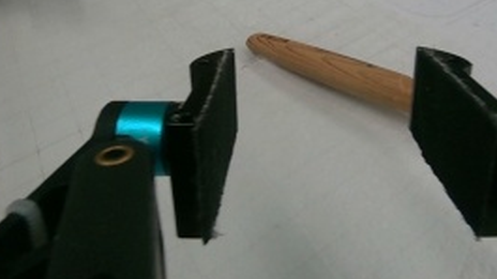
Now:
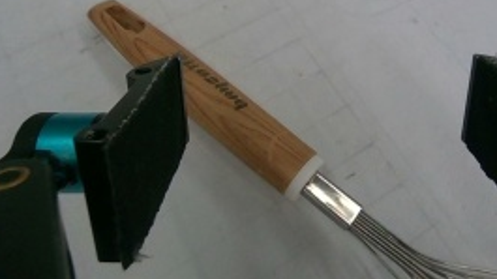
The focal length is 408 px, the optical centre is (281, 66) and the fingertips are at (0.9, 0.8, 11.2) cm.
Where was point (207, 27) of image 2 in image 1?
[327, 45]
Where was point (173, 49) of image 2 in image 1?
[312, 48]
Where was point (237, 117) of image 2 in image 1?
[371, 69]
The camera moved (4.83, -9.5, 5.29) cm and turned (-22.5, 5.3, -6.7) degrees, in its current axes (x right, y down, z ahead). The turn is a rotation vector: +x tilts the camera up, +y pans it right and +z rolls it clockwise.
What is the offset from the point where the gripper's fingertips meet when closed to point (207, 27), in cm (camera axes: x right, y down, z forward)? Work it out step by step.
Match in image 1: (327, 45)
Lens distortion: small
With the camera's turn undone = (327, 45) rotated by (22.5, -5.3, 6.7) degrees = (304, -123)
Disparity in y = -123 - 27 = -150 px
Pixels from centre = -123 - 66 = -189 px
Depth = (focal length * move down - pixels from centre * move ahead) / disparity = (408 * (-9.5) - (-189) * 5.29) / (-150) = (-3876 - (-999.81)) / (-150) = -2876.19 / (-150) = 19.2 cm
Right of the camera = (x - centre x) * depth / focal length = (207 - 281) * 19.2 / 408 = -3.5 cm
Down from the camera = (y - centre y) * depth / focal length = (27 - 66) * 19.2 / 408 = -1.8 cm
Offset = (right, down, depth) - fingertips = (-3.5, -1.8, 19.2) - (0.9, 0.8, 11.2) = (-4.4, -2.6, 8.0) cm
Between the fingers? no
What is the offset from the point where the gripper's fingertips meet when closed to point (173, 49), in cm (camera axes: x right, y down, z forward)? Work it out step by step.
Match in image 1: (312, 48)
Lens distortion: small
With the camera's turn undone = (312, 48) rotated by (22.5, -5.3, 6.7) degrees = (287, -122)
Disparity in y = -122 - 49 = -171 px
Pixels from centre = -122 - 66 = -188 px
Depth = (focal length * move down - pixels from centre * move ahead) / disparity = (408 * (-9.5) - (-188) * 5.29) / (-171) = (-3876 - (-994.52)) / (-171) = -2881.48 / (-171) = 16.9 cm
Right of the camera = (x - centre x) * depth / focal length = (173 - 281) * 16.9 / 408 = -4.5 cm
Down from the camera = (y - centre y) * depth / focal length = (49 - 66) * 16.9 / 408 = -0.7 cm
Offset = (right, down, depth) - fingertips = (-4.5, -0.7, 16.9) - (0.9, 0.8, 11.2) = (-5.4, -1.5, 5.7) cm
Between the fingers? no
